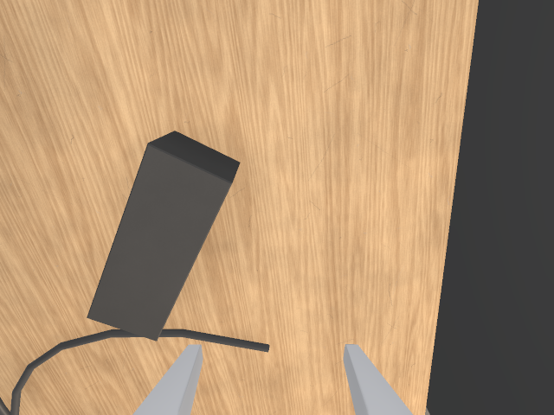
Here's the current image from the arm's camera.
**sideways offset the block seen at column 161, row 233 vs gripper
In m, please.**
0.061 left

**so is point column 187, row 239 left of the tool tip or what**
yes

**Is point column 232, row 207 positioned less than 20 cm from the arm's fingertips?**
yes

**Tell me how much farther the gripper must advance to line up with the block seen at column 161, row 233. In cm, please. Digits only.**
4.8

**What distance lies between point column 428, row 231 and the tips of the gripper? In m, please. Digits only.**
0.149

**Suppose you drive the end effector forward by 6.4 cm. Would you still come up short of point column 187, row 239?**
no

